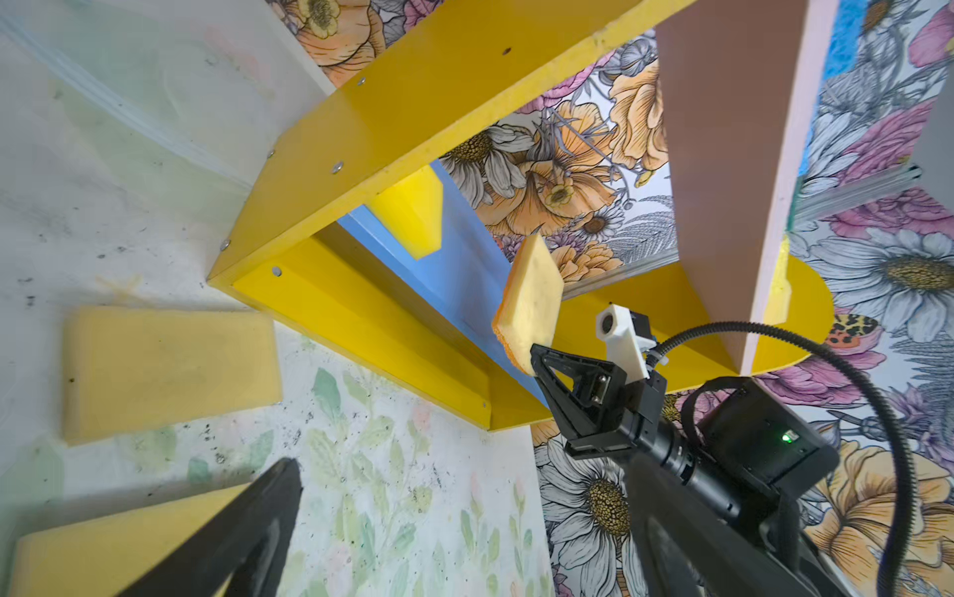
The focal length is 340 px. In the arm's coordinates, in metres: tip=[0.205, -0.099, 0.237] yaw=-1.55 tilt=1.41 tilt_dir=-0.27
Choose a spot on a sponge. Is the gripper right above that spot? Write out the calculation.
Sponge: pixel (524, 322)
Where the gripper would land: (97, 554)
Error right in the picture: about 0.134 m
Error up in the picture: about 0.153 m
Picture right, in the arm's axes = (cos(yaw), sin(yaw)) = (cos(-1.55), sin(-1.55)) = (0.021, -1.000)
Picture up, in the arm's axes = (-sin(yaw), cos(yaw)) = (1.000, 0.021)
Move = error right * picture right + error up * picture up = 0.134 * (0.021, -1.000) + 0.153 * (1.000, 0.021) = (0.156, -0.131) m
New position = tip + move = (0.205, -0.099) + (0.156, -0.131) = (0.361, -0.230) m
Distance to move = sqrt(0.156^2 + (-0.131)^2) = 0.204 m
Lined up (within 0.02 m)? 0.204 >= 0.02, so no
